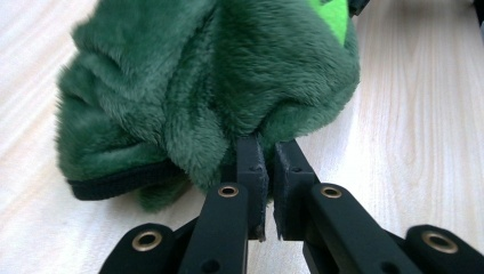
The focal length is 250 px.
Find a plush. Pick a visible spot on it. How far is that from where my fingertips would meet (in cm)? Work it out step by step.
Where the fingertips would meet: at (263, 153), depth ~ 11.4 cm
Plush: at (192, 74), depth ~ 8.7 cm
Ahead = object depth - fingertip depth = 8.7 - 11.4 = -2.7 cm
Right of the fingertips ~ -2.7 cm
Down from the fingertips ~ -2.9 cm
Distance = sqrt(ahead**2 + right**2 + down**2) = sqrt((-2.7)**2 + (-2.7)**2 + (-2.9)**2) = 4.8 cm
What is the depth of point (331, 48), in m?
0.086
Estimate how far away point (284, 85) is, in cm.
8.8
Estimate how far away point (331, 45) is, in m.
0.086
